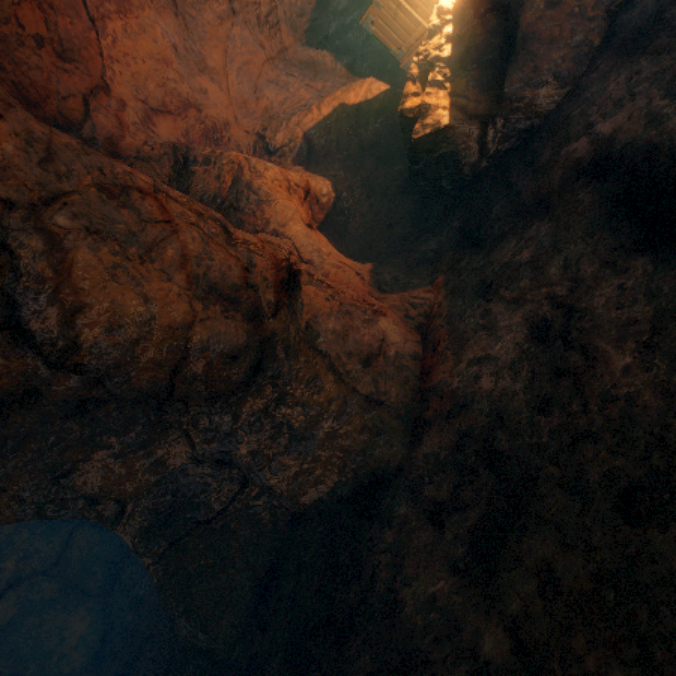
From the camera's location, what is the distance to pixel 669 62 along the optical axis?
149 inches

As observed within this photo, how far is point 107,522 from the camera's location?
5.13 meters

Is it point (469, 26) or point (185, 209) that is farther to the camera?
point (469, 26)

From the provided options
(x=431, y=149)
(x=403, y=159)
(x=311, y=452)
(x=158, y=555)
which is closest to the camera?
(x=311, y=452)

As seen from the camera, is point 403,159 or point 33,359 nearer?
point 33,359

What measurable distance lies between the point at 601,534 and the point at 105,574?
9.75 m

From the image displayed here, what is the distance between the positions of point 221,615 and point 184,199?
399 cm

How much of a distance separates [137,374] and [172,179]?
2447mm

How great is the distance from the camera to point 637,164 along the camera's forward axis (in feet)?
11.5

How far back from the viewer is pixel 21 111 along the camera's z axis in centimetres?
331

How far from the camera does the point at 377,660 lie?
289 cm

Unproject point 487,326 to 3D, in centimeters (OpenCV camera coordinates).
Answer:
(125, -9, 394)

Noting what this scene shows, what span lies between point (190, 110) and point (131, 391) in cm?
464

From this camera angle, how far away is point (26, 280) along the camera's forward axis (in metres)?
3.22

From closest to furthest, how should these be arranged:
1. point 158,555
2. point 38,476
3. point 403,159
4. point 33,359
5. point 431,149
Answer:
point 33,359, point 38,476, point 158,555, point 431,149, point 403,159

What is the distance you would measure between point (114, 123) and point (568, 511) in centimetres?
540

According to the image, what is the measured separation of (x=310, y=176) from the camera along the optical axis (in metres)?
6.88

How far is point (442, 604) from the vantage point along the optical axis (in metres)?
2.87

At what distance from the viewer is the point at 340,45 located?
376 inches

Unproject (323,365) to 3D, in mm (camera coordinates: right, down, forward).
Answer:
(-112, 240, 4039)

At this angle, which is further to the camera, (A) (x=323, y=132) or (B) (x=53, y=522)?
(B) (x=53, y=522)

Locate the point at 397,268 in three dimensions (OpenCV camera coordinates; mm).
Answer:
(683, -781, 5446)

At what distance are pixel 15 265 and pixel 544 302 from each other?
366cm
